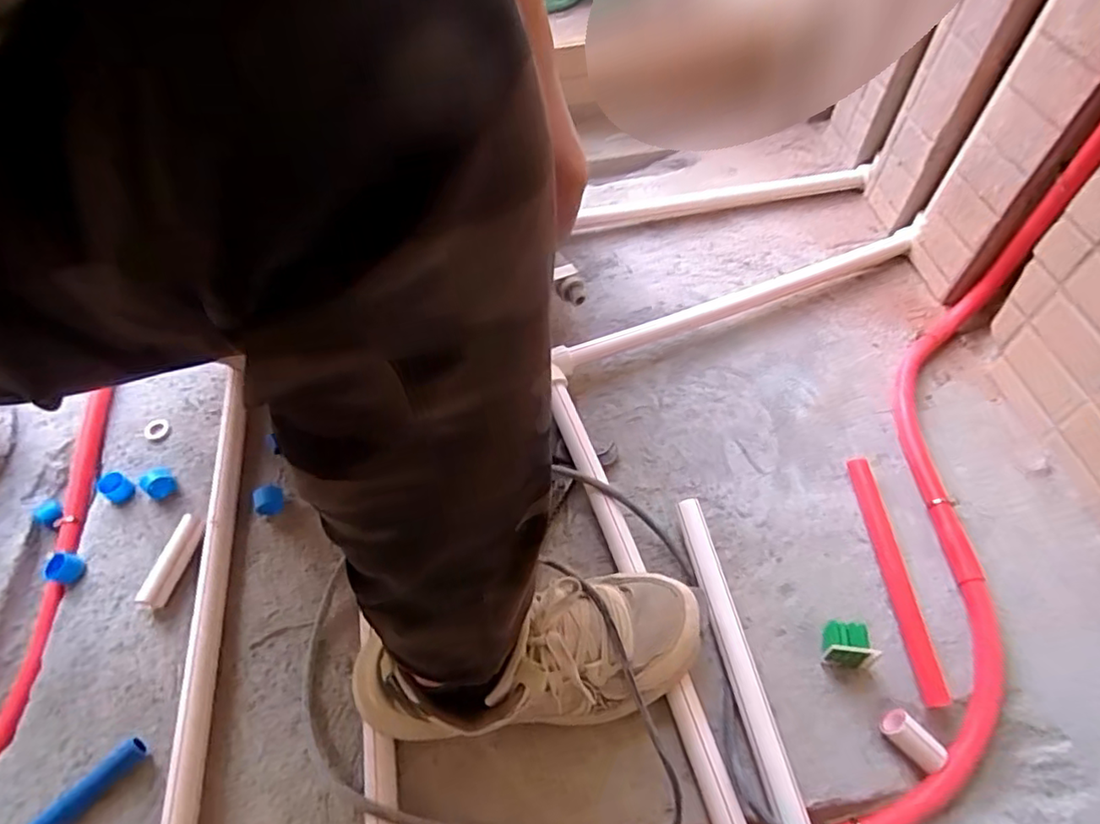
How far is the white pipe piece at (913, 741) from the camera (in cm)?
49.2
